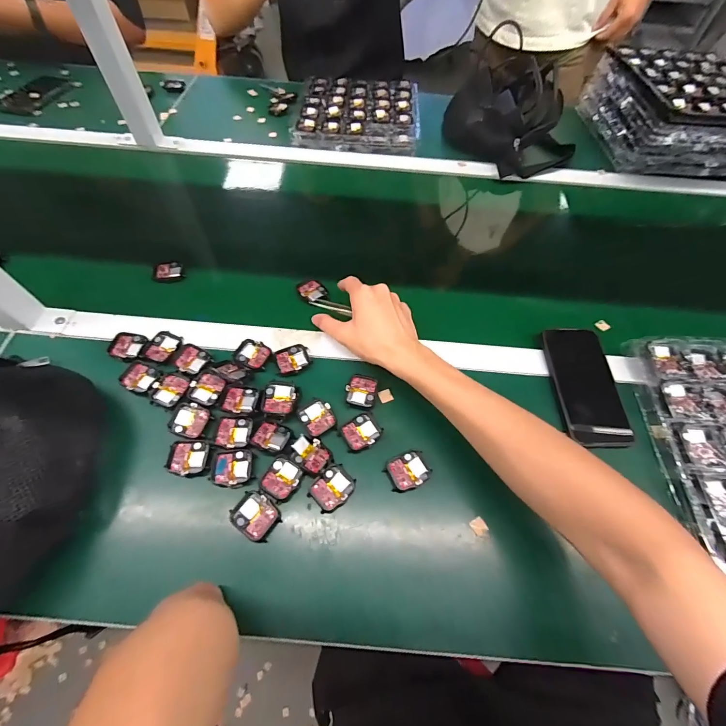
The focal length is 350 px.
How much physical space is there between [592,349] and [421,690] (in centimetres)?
47.3

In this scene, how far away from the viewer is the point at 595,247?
3.467ft

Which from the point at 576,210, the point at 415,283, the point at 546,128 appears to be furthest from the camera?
the point at 415,283

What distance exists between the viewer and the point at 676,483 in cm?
38.4

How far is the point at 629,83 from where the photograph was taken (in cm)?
68.2

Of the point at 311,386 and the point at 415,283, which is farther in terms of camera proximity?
the point at 415,283

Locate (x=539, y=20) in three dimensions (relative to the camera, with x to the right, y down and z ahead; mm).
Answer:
(437, -850, 877)

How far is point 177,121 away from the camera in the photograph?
0.754 meters

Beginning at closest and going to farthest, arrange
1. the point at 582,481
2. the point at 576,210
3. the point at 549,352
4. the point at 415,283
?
the point at 582,481, the point at 549,352, the point at 576,210, the point at 415,283

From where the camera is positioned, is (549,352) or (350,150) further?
(350,150)

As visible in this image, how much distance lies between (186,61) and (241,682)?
116.00 inches

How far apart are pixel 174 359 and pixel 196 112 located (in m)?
0.649

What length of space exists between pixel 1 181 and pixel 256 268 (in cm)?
53.1

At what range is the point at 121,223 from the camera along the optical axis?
37.86 inches

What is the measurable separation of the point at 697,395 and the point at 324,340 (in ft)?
1.512

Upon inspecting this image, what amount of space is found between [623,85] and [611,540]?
0.864 meters

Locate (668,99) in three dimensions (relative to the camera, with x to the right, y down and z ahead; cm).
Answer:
(52.6, -45.3, 60.9)

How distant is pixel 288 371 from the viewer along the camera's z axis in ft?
1.472

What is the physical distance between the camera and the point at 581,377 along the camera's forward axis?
44.8cm

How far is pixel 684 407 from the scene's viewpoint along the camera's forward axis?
0.414 metres

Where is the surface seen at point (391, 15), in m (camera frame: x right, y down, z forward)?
(0.074, -0.890, 0.905)

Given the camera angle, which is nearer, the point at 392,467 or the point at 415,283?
the point at 392,467

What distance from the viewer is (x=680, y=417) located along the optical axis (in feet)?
1.327
